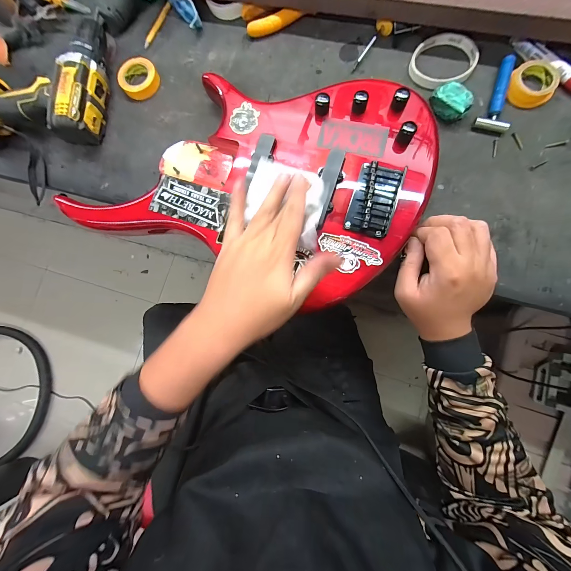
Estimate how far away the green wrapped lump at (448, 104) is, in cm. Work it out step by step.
Edges: (464, 85), (436, 117)
Real size ≈ 5.6 cm
Size in pixels = √((464 - 436)² + (117 - 85)²) = 43 px
Focal length ≈ 250 px
Depth = focal length × real size / size in pixels = 250 × 5.6 / 43 = 32.6 cm
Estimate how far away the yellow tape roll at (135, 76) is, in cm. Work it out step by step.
Edges: (139, 56), (139, 101)
Real size ≈ 7.1 cm
Size in pixels = 101 - 56 = 45 px
Depth = focal length × real size / size in pixels = 250 × 7.1 / 45 = 39.4 cm
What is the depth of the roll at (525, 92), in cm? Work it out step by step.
Edges: (508, 84), (558, 84)
Real size ≈ 6.7 cm
Size in pixels = 558 - 508 = 50 px
Depth = focal length × real size / size in pixels = 250 × 6.7 / 50 = 33.5 cm
